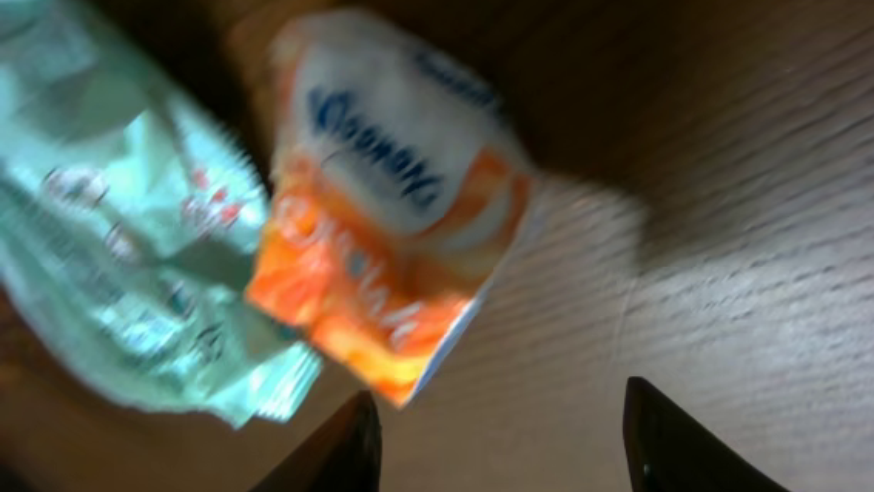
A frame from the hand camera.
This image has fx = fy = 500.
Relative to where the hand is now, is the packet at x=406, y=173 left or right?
left
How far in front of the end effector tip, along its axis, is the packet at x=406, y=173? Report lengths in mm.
8
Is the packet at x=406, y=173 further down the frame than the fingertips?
no
